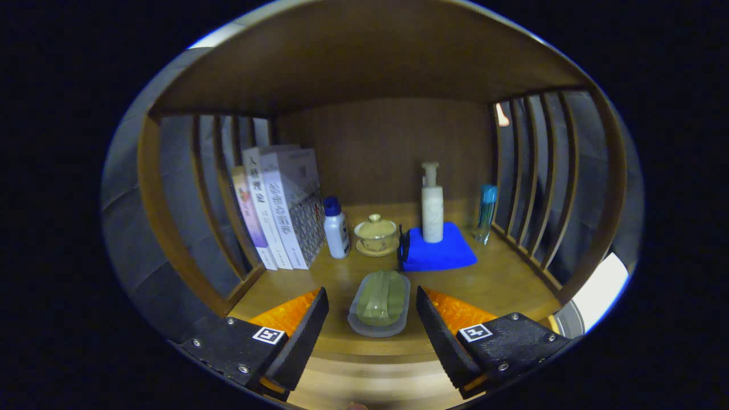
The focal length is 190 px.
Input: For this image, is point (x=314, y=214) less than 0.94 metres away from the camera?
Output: yes
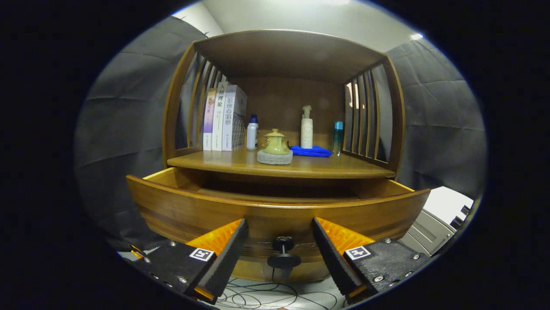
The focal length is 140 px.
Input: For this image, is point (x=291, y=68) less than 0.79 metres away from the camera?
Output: yes
